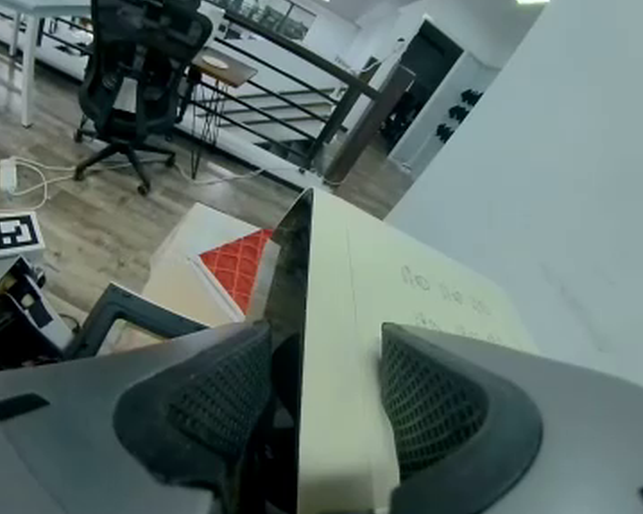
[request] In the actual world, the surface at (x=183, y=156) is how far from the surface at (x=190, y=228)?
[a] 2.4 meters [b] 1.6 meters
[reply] b
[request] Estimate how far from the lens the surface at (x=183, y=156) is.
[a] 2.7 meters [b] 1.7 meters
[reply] b
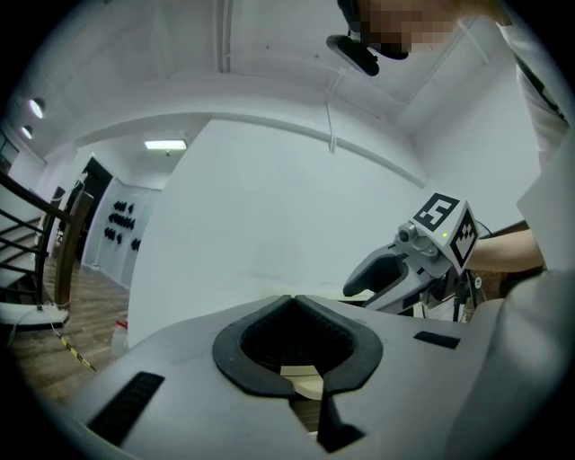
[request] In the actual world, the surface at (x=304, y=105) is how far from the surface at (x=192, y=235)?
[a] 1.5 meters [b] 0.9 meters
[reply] a
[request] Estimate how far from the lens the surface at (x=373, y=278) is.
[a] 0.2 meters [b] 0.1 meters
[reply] a
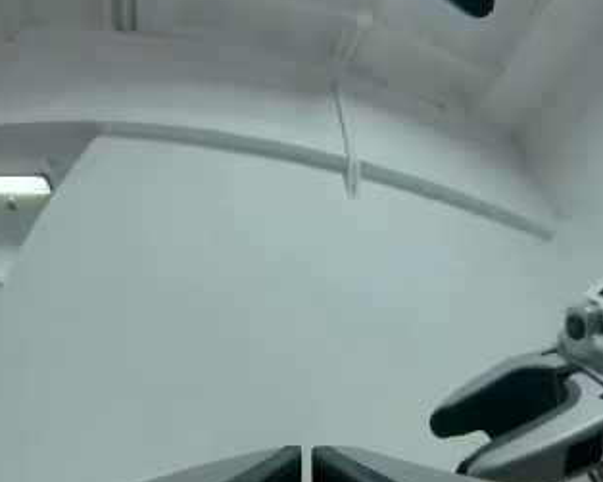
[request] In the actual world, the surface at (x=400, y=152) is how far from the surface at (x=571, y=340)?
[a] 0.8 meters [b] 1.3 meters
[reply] b
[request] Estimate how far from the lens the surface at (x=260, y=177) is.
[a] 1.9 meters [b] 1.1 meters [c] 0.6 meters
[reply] b
